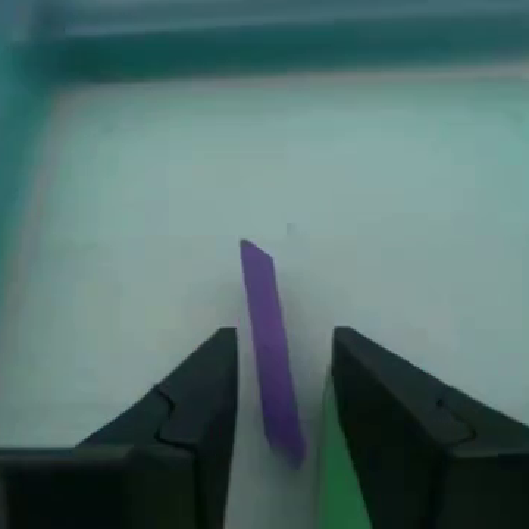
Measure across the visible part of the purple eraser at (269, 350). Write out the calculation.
True size ≈ 5.9 cm
Edges: (251, 243), (289, 464)
Apparent size = √((289 − 251)² + (464 − 243)²) = 224 px
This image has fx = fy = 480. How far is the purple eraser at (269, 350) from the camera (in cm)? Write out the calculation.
Depth = focal length × true size ÷ apparent size = 480 × 5.9 ÷ 224 = 12.6 cm
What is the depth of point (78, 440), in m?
0.12
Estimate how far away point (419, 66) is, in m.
0.16
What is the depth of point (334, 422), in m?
0.11
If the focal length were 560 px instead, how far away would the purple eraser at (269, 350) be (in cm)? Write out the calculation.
Depth = focal length × true size ÷ apparent size = 560 × 5.9 ÷ 224 = 14.8 cm
